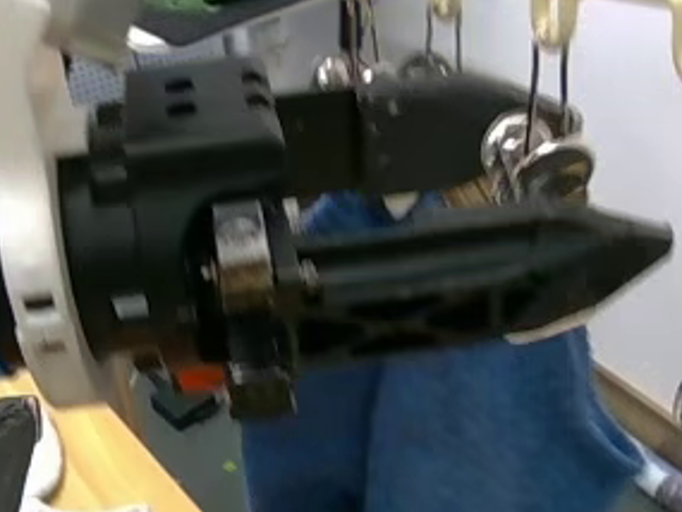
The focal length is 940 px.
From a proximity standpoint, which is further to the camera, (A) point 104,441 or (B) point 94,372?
(A) point 104,441

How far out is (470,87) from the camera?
0.211 meters

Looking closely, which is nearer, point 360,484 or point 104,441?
point 360,484

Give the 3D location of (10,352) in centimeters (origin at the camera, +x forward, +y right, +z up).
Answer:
(17.9, -6.6, -1.9)

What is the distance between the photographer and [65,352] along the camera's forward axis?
16.6 cm

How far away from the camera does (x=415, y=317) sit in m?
0.172

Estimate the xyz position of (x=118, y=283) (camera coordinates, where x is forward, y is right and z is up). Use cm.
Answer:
(16.6, -4.1, -0.5)

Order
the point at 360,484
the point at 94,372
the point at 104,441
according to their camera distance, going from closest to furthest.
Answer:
the point at 94,372 < the point at 360,484 < the point at 104,441

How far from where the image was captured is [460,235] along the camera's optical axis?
0.175 m

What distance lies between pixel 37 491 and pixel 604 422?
0.273 metres

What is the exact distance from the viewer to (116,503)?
0.408 m

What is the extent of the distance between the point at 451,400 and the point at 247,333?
91mm

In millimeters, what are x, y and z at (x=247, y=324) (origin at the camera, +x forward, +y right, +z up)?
(165, -17, -12)

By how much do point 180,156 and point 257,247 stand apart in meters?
0.023

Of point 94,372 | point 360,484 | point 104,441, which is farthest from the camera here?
point 104,441

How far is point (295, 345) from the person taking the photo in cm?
16.9

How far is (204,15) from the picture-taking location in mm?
1087

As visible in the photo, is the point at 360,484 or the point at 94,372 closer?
the point at 94,372

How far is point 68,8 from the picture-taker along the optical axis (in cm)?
15.2

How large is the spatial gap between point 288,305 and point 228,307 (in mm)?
10

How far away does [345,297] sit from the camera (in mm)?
168
